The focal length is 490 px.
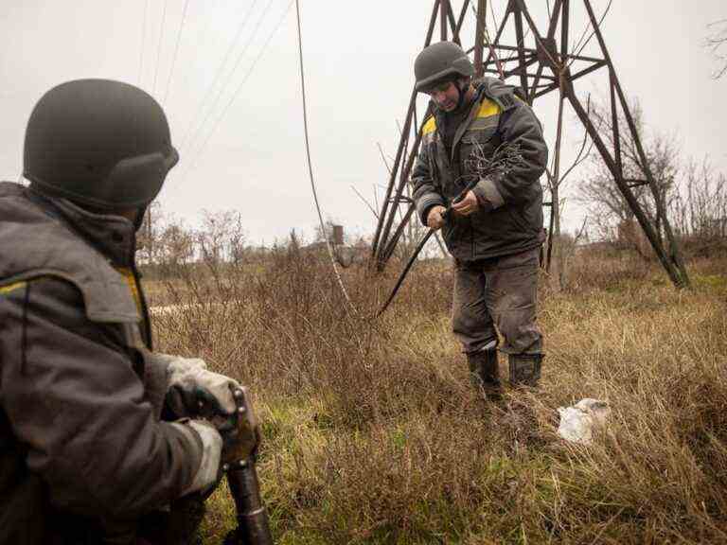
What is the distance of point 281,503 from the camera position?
2.08 m

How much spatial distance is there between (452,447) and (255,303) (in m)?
2.53

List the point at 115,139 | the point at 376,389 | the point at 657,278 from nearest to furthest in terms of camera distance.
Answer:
the point at 115,139, the point at 376,389, the point at 657,278

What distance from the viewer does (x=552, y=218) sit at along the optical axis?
16.1 ft

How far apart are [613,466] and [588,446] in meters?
0.21

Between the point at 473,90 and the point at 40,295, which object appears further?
the point at 473,90

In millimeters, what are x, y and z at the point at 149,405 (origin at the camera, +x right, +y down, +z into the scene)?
(-421, 261, 969)

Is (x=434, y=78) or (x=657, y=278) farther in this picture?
(x=657, y=278)

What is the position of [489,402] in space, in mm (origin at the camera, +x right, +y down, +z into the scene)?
(702, 723, 2740)

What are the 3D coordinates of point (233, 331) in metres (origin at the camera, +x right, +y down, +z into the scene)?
(-0.98, 0.45, 3.73)

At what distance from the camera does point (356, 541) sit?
68.4 inches

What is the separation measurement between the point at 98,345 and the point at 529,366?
7.97 feet

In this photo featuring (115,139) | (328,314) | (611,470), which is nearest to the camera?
(115,139)

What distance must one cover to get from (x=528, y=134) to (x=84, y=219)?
242cm

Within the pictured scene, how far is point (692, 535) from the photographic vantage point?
5.01ft

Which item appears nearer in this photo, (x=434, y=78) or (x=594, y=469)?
(x=594, y=469)

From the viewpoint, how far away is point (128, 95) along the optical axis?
1195mm

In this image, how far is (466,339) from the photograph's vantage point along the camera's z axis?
3123 mm

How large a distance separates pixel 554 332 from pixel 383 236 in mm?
2424

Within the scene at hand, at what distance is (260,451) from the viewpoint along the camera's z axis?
8.38 ft

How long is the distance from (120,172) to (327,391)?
210cm

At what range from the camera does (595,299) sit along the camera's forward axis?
5.79 m

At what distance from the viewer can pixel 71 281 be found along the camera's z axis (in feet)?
2.97
